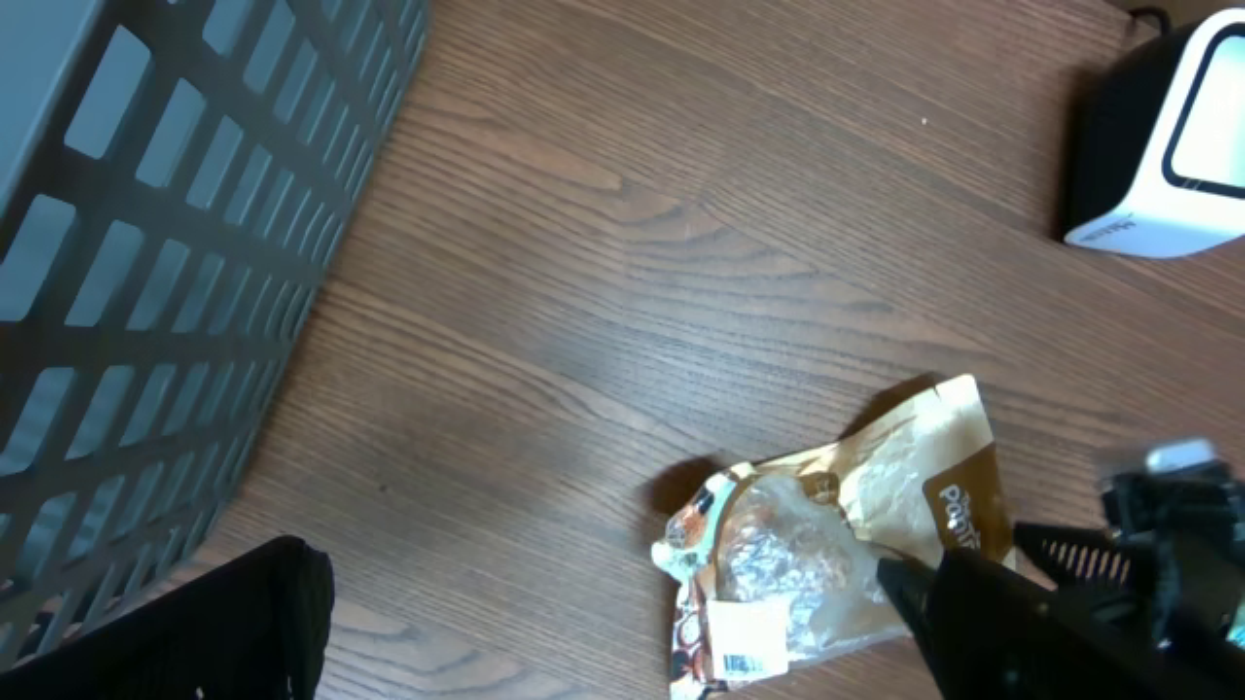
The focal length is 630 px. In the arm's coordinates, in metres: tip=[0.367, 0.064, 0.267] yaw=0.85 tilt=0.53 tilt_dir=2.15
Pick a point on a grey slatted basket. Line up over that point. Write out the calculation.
Grey slatted basket: pixel (197, 115)
Where the gripper would land: (552, 434)
Error right in the picture ≈ -0.099 m
Error up in the picture ≈ 0.098 m
Picture right, in the arm's axes = (cos(yaw), sin(yaw)) = (cos(0.85), sin(0.85)) = (0.660, 0.751)
Picture up, in the arm's axes = (-sin(yaw), cos(yaw)) = (-0.751, 0.660)
Move = error right × picture right + error up × picture up = -0.099 × (0.660, 0.751) + 0.098 × (-0.751, 0.660) = (-0.139, -0.010) m
New position = tip + move = (0.367, 0.064) + (-0.139, -0.010) = (0.228, 0.054) m
Length of the move = √((-0.139)² + (-0.010)²) = 0.139 m
Lined up before moving (within 0.02 m)? 0.139 ≥ 0.02, so no
